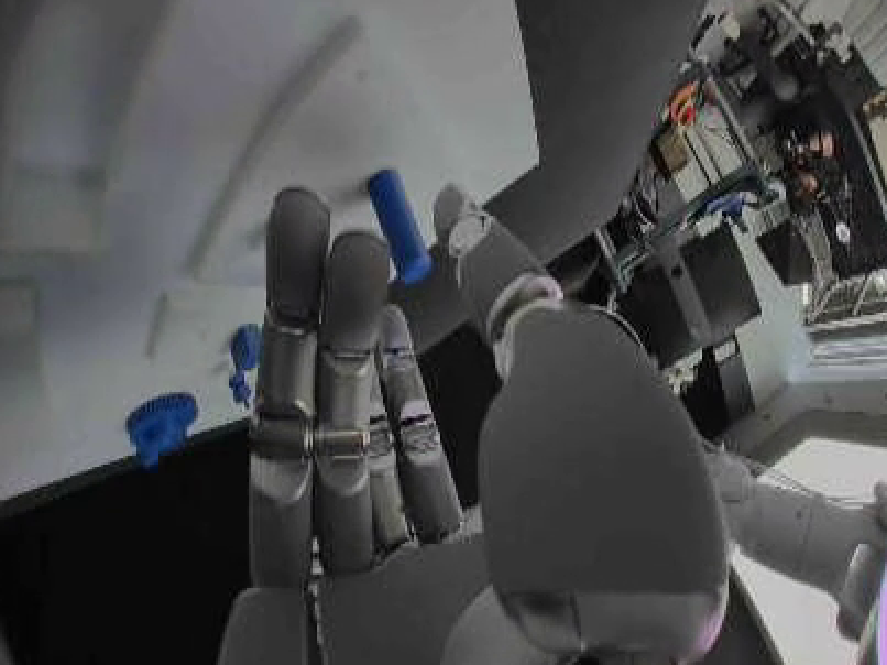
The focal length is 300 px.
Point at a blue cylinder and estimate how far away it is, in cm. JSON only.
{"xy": [410, 258], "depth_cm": 11.9}
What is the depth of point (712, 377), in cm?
245.1
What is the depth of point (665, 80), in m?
0.168
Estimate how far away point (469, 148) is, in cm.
15.1
